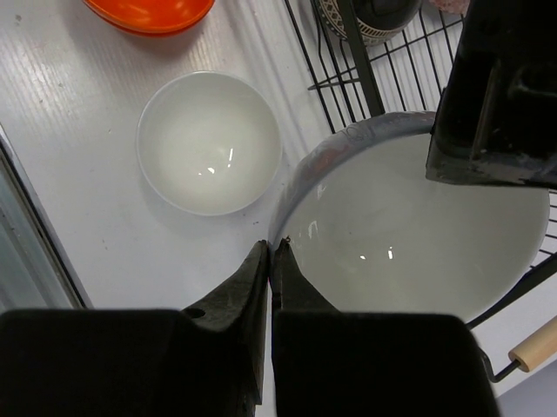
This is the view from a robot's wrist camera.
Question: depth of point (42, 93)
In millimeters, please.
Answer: About 285 mm.

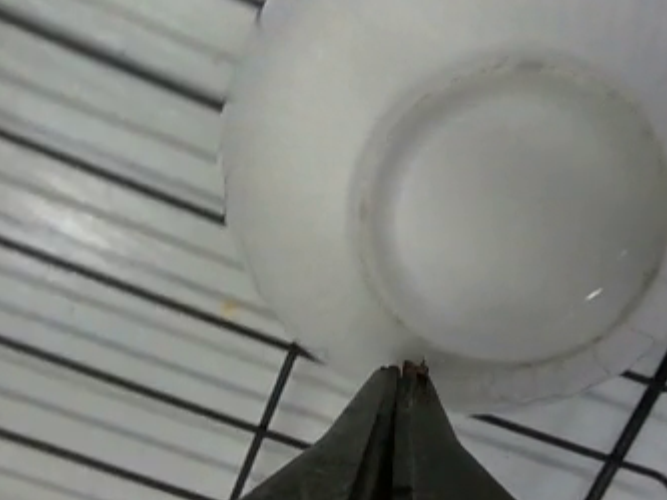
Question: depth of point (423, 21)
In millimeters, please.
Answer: About 134 mm.

